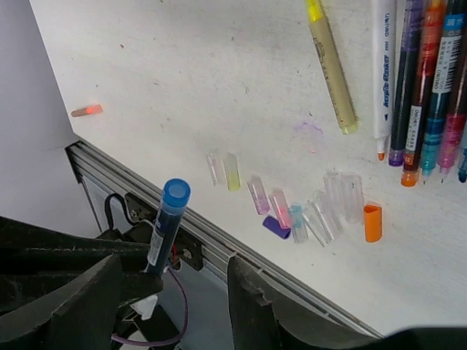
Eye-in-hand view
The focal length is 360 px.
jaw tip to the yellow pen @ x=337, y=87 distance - 19 centimeters
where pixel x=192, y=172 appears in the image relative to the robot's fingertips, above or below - above
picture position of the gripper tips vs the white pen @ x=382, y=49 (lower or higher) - lower
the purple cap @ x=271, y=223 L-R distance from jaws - right by 9 centimeters
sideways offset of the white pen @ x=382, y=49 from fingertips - right by 12 centimeters
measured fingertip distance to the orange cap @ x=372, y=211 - 20 centimeters
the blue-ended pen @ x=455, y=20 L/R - right
